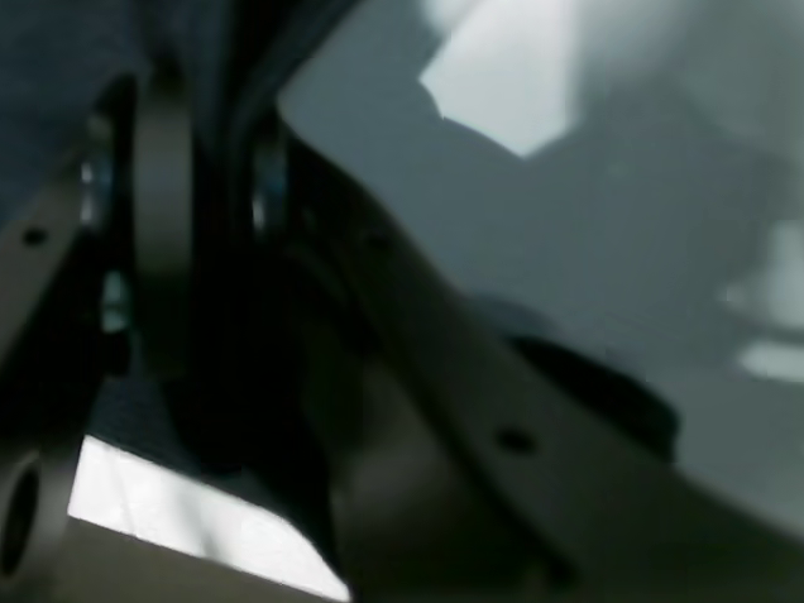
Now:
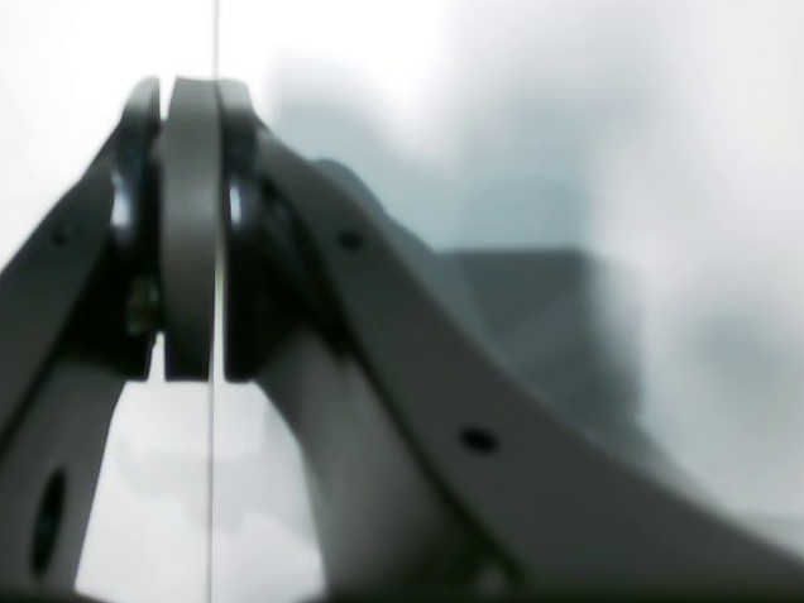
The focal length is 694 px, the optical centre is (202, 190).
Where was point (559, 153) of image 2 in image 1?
[324, 137]
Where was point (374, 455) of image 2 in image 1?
on the gripper
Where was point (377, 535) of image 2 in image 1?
on the gripper
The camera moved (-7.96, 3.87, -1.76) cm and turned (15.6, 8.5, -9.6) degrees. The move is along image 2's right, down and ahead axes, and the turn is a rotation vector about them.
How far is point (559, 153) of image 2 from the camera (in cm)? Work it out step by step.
Same point in image 1: (324, 137)
Lens distortion: small
Without the rotation = (324, 137) rotated by (-15.6, -8.5, 9.6) degrees = (212, 339)
Parallax in x = 212 − 559 = -347 px
Pixels from centre = 212 − 202 = 10 px
Depth = (focal length × move right − pixels from centre × move ahead) ÷ parallax = (694 × (-7.96) − 10 × (-1.76)) ÷ (-347) = (-5524.24 − (-17.6)) ÷ (-347) = -5506.64 ÷ (-347) = 15.9 cm
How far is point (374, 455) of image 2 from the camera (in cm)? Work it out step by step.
Same point in image 1: it moves with the camera, so can't triangulate
Depth by eye ≈ 6.5 cm
